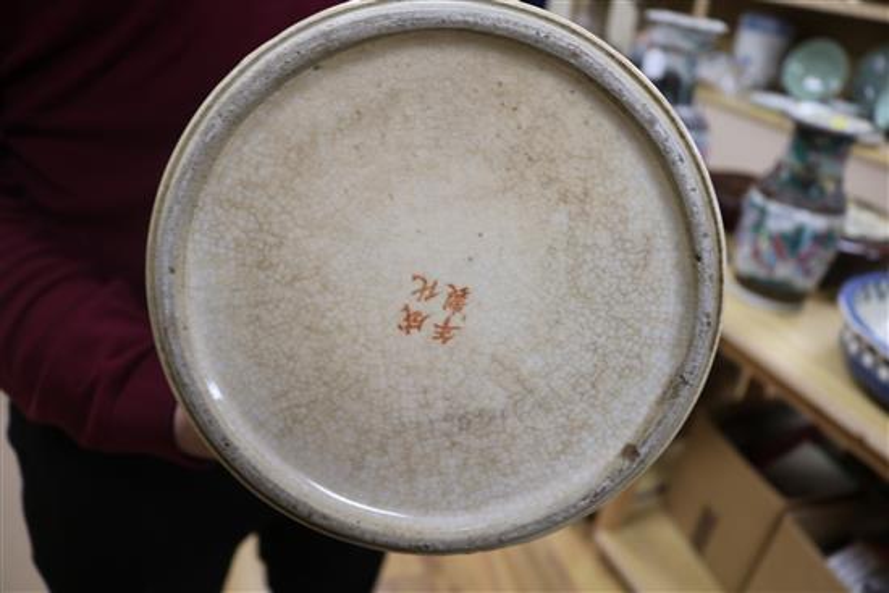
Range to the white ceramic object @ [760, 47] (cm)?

Roughly 263.2 centimeters.

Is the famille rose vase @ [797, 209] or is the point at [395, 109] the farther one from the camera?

The famille rose vase @ [797, 209].

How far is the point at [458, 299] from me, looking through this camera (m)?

Roughly 0.841 meters.

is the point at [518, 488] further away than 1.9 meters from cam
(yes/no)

No.

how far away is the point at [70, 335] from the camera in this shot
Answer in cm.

Roughly 94.3 centimeters.

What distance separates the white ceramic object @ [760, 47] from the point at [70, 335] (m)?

Roughly 2.315 meters.

